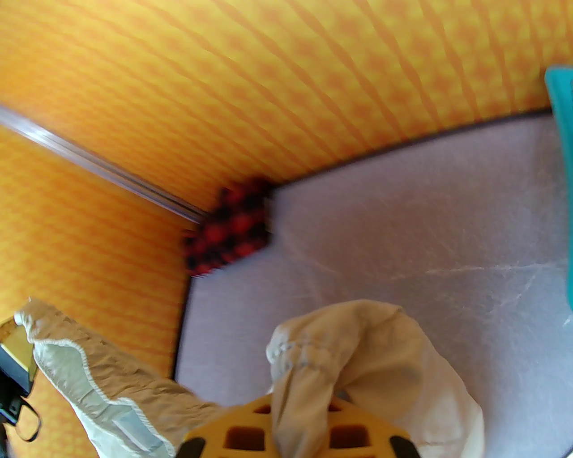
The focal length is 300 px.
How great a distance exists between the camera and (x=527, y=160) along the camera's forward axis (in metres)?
0.318

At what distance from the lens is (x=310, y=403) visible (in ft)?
0.219

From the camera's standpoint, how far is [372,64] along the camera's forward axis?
1.206 feet

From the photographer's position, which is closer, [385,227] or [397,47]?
[397,47]

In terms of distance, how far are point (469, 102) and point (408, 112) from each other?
112mm

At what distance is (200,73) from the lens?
42.5cm

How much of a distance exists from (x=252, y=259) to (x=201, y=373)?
0.292m

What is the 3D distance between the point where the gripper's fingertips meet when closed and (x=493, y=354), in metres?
0.326

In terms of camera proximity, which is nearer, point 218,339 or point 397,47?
point 397,47

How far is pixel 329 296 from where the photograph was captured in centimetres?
48.5

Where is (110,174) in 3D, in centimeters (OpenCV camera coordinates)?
(-47.7, -18.6, 69.6)

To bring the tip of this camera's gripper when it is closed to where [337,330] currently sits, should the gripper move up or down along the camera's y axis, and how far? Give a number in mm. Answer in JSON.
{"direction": "up", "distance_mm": 23}

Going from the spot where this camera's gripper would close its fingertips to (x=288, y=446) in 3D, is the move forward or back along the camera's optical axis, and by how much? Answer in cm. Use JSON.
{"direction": "back", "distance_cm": 3.3}

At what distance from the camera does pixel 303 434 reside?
61 millimetres

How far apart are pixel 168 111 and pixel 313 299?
0.451 m

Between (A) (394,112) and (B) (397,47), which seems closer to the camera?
(B) (397,47)

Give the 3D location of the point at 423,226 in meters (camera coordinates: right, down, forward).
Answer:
(0.206, -0.024, 0.416)

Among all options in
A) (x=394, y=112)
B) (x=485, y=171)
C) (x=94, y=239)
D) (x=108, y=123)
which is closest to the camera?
(x=485, y=171)

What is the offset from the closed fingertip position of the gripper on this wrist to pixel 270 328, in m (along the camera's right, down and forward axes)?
(-0.030, 0.111, 0.452)

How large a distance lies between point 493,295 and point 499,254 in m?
0.056

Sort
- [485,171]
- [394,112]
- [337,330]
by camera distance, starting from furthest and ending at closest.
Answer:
[394,112] > [485,171] > [337,330]

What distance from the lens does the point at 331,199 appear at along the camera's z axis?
1.852ft

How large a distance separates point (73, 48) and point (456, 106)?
68.3 centimetres

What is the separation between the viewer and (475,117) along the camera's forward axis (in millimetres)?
396

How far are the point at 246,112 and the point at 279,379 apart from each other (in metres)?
0.516

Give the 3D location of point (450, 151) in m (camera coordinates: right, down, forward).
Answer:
(0.271, -0.149, 0.422)

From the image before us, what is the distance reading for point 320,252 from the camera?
1.754 ft
